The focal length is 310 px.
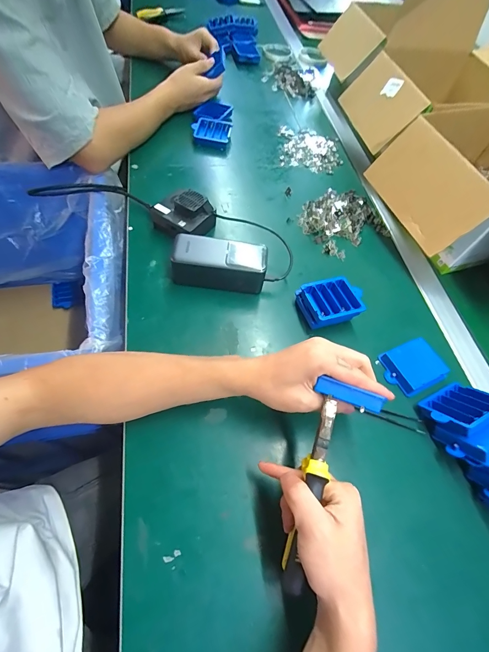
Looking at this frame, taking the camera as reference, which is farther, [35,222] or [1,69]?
[35,222]

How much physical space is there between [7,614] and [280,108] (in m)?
0.94

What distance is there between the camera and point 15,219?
0.58 meters

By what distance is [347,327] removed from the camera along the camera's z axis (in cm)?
43.7

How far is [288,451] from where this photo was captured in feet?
1.16

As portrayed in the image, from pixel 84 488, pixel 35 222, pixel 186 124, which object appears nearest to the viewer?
pixel 84 488

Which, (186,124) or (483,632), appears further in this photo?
(186,124)

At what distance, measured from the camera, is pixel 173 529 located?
0.29m

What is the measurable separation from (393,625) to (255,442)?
206 millimetres

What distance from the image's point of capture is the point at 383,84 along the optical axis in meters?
0.60

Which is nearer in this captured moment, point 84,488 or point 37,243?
point 84,488

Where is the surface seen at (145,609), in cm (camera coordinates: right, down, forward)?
(-8.9, 25.4, 25.6)

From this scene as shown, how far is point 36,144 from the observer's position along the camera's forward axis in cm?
51.5

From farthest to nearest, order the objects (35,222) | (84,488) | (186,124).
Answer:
(186,124) → (35,222) → (84,488)

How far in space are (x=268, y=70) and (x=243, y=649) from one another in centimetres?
107.2

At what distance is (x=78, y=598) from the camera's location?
1.179 feet

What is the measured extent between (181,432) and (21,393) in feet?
0.52

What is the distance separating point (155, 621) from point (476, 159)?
0.84 metres

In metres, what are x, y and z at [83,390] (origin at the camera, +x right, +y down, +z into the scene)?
(-0.159, 0.066, 0.298)

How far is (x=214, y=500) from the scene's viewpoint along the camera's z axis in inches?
12.12

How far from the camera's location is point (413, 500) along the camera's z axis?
32.9 centimetres

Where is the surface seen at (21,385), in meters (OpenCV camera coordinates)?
(-0.214, 0.059, 0.288)

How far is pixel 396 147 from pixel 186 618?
2.126 ft
